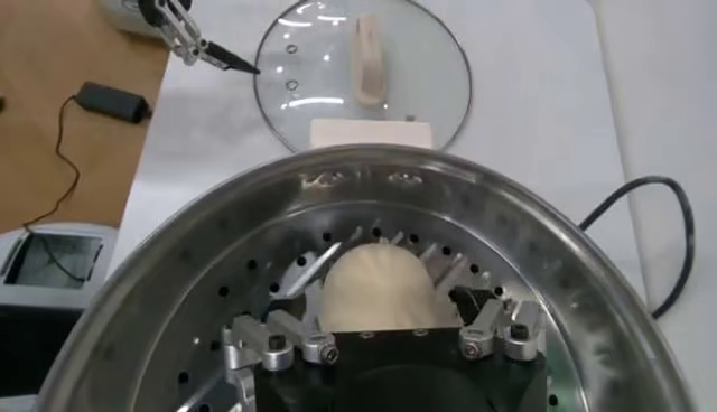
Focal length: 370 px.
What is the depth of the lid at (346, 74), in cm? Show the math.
Actual size ≈ 27.8 cm
Edges: (254, 76), (469, 73)
Apparent size = √((469 - 254)² + (76 - 73)²) = 215 px
Depth = focal length × actual size / apparent size = 370 × 27.8 / 215 = 47.8 cm
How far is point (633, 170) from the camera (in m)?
0.463
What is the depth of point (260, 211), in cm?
24.0
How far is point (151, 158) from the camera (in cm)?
42.5
